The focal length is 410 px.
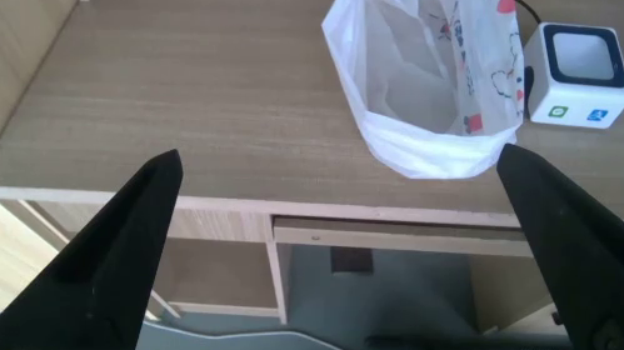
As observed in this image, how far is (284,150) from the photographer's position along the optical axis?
46.3 cm

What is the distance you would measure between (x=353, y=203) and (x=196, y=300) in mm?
644

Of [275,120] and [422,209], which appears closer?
[422,209]

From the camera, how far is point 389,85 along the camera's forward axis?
20.01 inches

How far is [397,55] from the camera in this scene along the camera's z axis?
0.529 meters

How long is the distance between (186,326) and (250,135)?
28.11 inches

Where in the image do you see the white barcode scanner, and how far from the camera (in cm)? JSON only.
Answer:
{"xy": [578, 74], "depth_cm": 47.3}

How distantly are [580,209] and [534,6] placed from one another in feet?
2.153

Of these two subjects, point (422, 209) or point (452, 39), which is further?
point (452, 39)

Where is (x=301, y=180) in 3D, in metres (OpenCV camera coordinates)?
(-0.012, 0.007, 0.442)

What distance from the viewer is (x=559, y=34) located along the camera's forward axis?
1.629ft

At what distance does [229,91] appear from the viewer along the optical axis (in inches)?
20.07

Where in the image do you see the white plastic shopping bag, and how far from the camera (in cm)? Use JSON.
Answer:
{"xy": [432, 59], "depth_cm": 54.6}

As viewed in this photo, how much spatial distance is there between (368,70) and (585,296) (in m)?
0.442

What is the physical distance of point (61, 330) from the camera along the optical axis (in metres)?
0.070

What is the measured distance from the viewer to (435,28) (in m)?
0.570

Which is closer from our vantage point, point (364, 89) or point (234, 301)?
point (364, 89)

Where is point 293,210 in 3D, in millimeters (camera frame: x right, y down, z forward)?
(-21, 38, 433)

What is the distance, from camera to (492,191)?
17.61 inches
